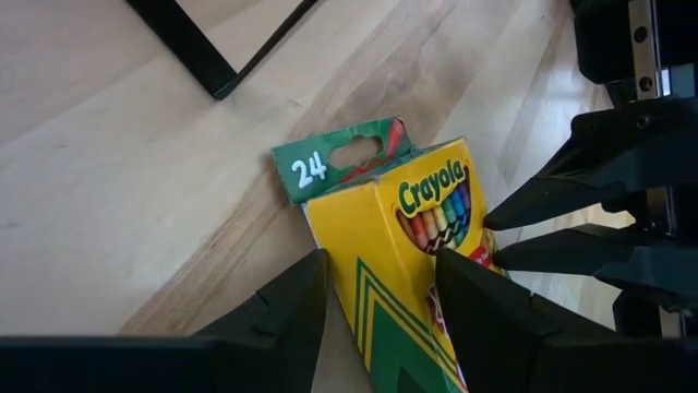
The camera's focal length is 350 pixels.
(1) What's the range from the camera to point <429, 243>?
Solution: It's 10.6 cm away.
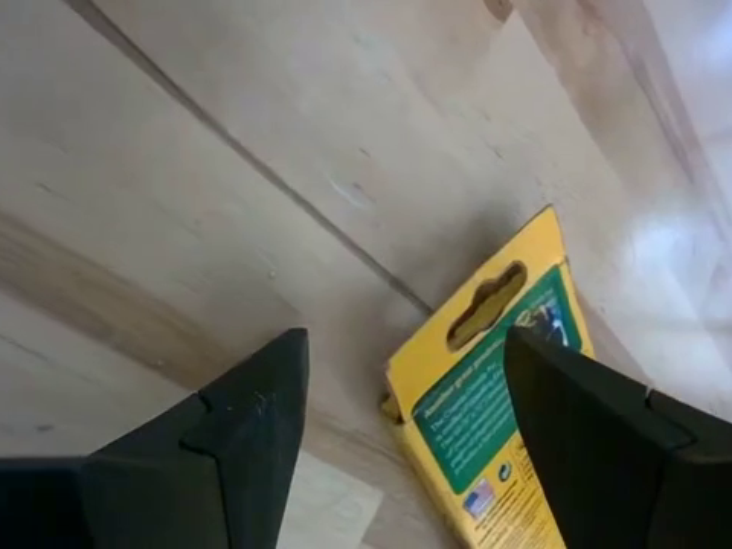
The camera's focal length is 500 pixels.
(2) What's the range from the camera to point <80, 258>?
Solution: It's 9.7 cm away.
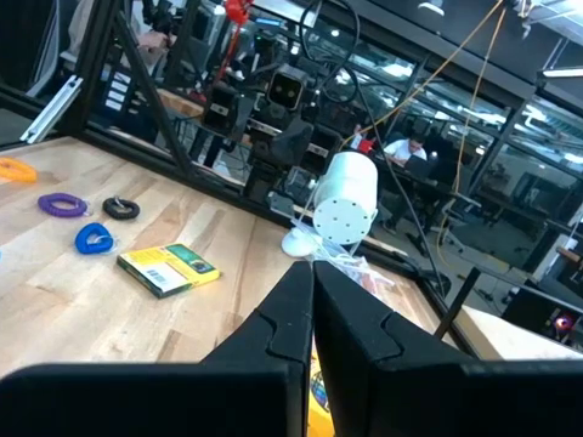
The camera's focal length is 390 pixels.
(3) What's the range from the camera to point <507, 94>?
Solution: It's 393.2 cm away.
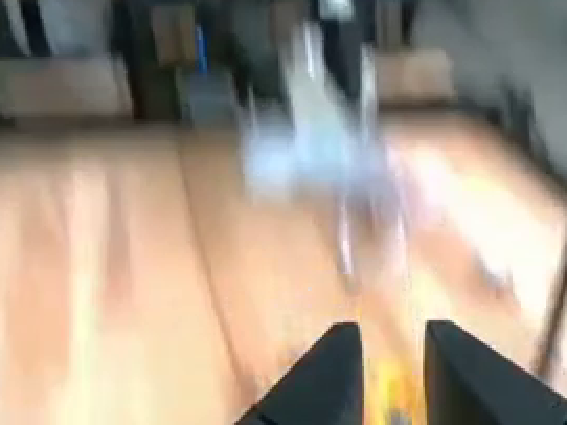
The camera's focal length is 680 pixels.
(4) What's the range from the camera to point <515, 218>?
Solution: It's 60.5 cm away.
